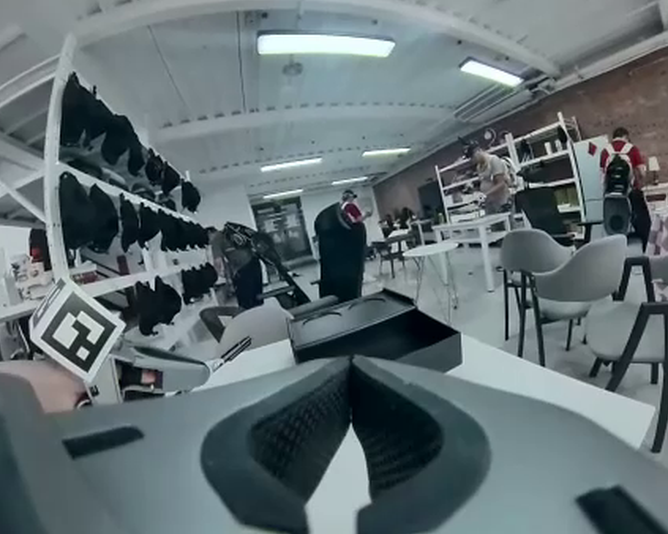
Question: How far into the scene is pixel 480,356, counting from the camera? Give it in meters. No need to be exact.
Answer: 0.33 meters.

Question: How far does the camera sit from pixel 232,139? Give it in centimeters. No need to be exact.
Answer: 329 centimeters.

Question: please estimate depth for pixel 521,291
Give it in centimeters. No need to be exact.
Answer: 101 centimeters.

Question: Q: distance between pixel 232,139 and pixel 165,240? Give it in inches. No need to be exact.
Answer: 106 inches.

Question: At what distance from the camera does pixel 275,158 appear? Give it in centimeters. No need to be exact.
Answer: 426 centimeters.

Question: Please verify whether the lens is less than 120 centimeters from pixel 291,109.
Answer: No.

